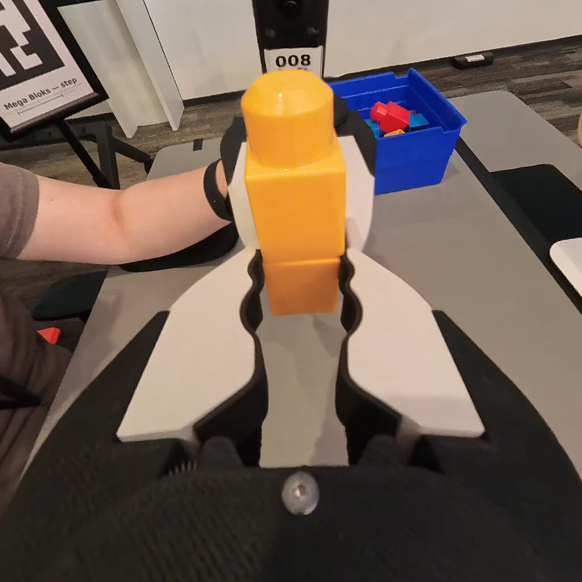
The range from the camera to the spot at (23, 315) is 429 millimeters.
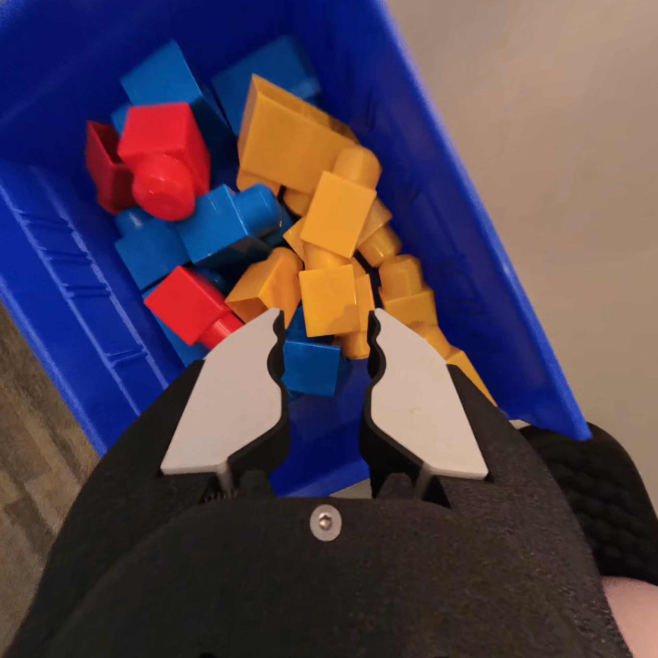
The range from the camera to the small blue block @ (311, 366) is 164 millimeters.
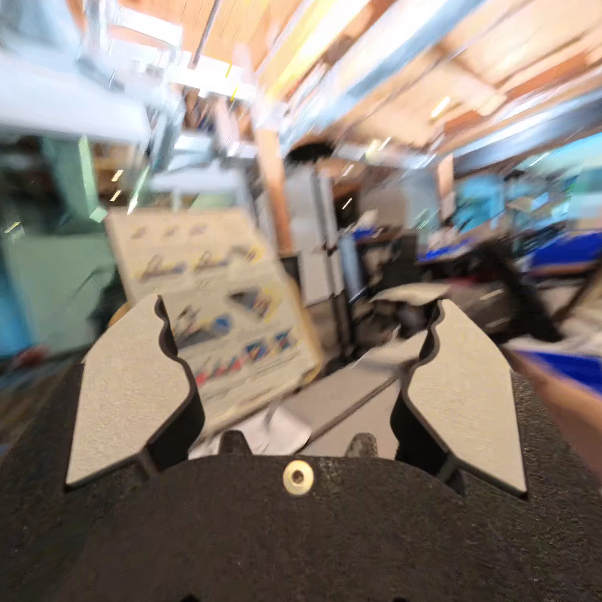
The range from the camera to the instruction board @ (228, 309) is 470 millimeters.
